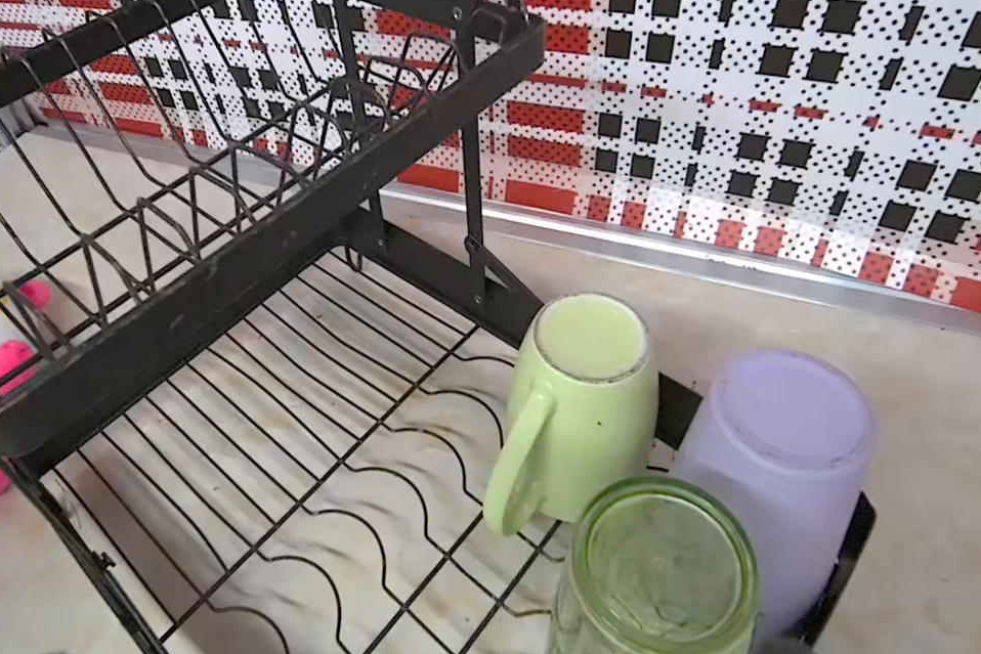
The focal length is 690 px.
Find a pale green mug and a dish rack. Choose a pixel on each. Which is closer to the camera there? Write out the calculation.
Pale green mug: at (585, 373), depth: about 33.6 cm
Dish rack: at (244, 428), depth: about 47.7 cm
Comparison: 33.6 < 47.7
Answer: pale green mug
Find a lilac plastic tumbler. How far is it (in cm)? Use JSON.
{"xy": [776, 449], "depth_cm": 26.8}
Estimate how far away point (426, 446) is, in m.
0.449
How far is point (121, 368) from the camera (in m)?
0.210
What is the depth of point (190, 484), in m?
0.450
